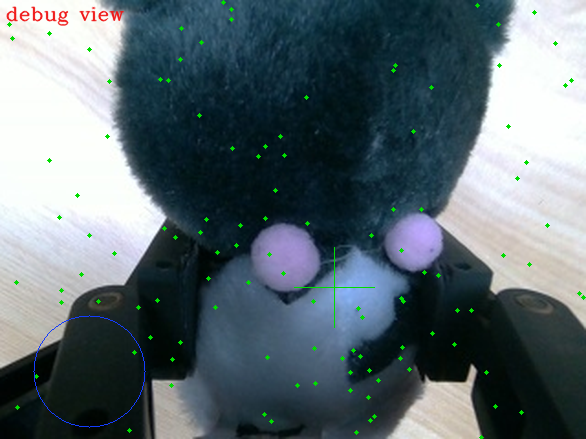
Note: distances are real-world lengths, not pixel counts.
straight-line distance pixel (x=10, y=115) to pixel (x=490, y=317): 19 cm
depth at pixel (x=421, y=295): 8 cm
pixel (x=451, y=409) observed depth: 21 cm
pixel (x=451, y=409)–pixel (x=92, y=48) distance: 24 cm
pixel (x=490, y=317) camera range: 7 cm
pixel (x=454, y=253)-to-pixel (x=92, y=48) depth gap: 8 cm
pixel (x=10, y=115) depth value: 17 cm
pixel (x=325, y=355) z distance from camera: 7 cm
